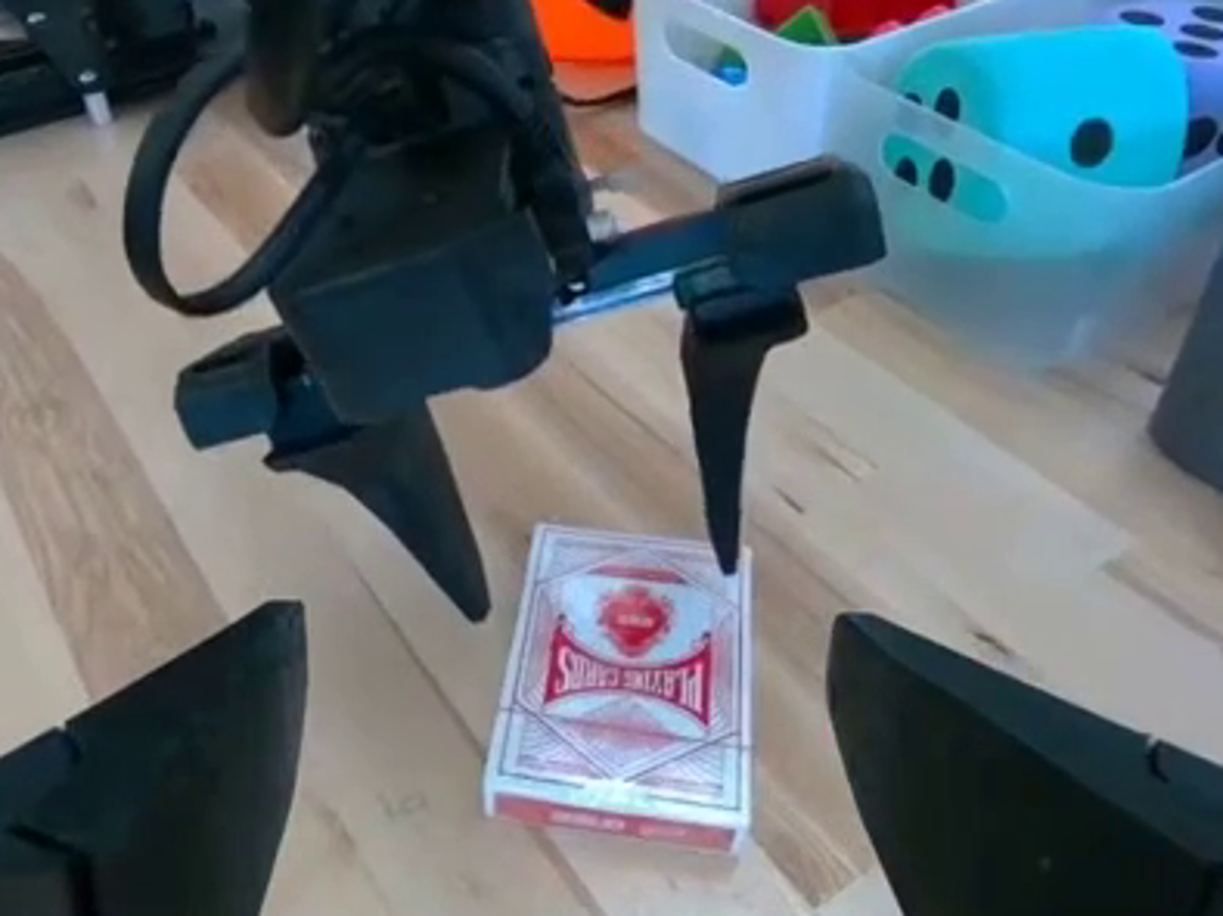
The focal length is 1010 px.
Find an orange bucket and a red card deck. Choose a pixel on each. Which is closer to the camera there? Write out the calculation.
Orange bucket: pixel (582, 1), depth ≈ 55.7 cm
Red card deck: pixel (622, 715), depth ≈ 26.8 cm
Compare the depths: 26.8 < 55.7
Answer: red card deck
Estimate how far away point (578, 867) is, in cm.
25.7
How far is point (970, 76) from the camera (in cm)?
37.4
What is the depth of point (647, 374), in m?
0.39
